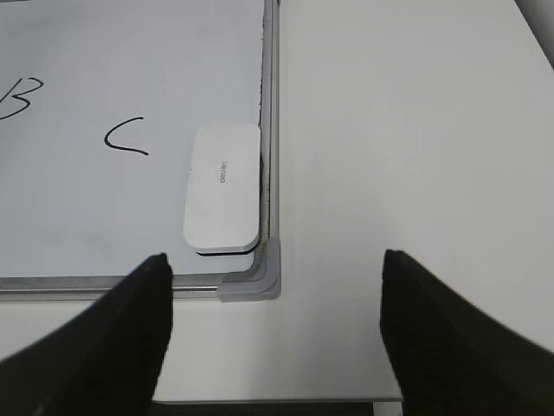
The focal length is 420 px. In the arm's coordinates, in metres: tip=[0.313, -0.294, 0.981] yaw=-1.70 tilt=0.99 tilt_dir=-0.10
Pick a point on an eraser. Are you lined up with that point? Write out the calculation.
Eraser: at (223, 189)
Spot straight below the gripper: (284, 390)
Offset right in the image ≈ -0.047 m
Offset up in the image ≈ 0.151 m
Image right, in the arm's axes = (cos(yaw), sin(yaw)) = (cos(-1.70), sin(-1.70)) = (-0.129, -0.992)
Image up, in the arm's axes = (-sin(yaw), cos(yaw)) = (0.992, -0.129)
Move = offset right * image right + offset up * image up = -0.047 * (-0.129, -0.992) + 0.151 * (0.992, -0.129) = (0.156, 0.027) m
Target = tip + move = (0.313, -0.294) + (0.156, 0.027) = (0.469, -0.267) m
Distance to move = sqrt(0.156^2 + 0.027^2) = 0.158 m
Lined up (within 0.02 m)? 0.158 >= 0.02, so no
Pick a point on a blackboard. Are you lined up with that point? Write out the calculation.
Blackboard: at (86, 217)
Spot straight below the gripper: (284, 390)
Offset right in the image ≈ -0.177 m
Offset up in the image ≈ 0.148 m
Image right, in the arm's axes = (cos(yaw), sin(yaw)) = (cos(-1.70), sin(-1.70)) = (-0.129, -0.992)
Image up, in the arm's axes = (-sin(yaw), cos(yaw)) = (0.992, -0.129)
Move = offset right * image right + offset up * image up = -0.177 * (-0.129, -0.992) + 0.148 * (0.992, -0.129) = (0.170, 0.156) m
Target = tip + move = (0.313, -0.294) + (0.170, 0.156) = (0.483, -0.138) m
Distance to move = sqrt(0.170^2 + 0.156^2) = 0.231 m
Lined up (within 0.02 m)? 0.231 >= 0.02, so no
